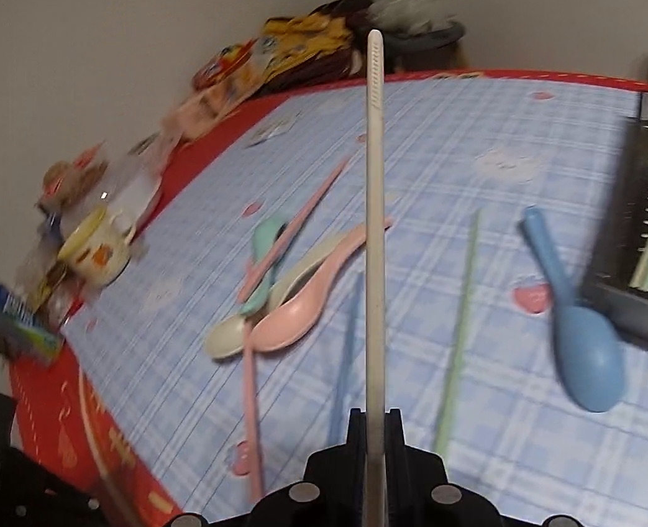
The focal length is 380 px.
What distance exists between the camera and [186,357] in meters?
0.313

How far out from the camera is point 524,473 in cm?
14.4

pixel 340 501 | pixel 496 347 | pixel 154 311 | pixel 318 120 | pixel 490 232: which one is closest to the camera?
pixel 340 501

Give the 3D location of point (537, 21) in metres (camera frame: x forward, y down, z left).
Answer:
(0.876, -0.789, -0.613)

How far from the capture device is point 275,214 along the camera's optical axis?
0.410 meters

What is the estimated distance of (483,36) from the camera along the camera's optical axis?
1030 millimetres

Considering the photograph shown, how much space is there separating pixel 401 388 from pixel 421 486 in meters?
0.137

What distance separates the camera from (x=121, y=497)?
0.777 feet

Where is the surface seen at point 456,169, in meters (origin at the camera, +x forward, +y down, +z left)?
(0.336, -0.091, -0.120)

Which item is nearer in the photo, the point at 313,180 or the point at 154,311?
the point at 154,311

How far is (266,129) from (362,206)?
1.220 ft

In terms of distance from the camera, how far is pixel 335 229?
34.4cm

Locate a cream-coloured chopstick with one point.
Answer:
(374, 255)

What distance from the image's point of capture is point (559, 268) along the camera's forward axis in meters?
0.208

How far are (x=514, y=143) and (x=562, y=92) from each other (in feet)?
0.496

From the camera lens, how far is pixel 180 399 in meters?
0.281

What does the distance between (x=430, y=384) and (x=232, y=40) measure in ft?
3.681

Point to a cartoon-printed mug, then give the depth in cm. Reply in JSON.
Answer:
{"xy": [95, 249], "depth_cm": 46.6}

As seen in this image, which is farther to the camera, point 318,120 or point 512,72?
point 318,120
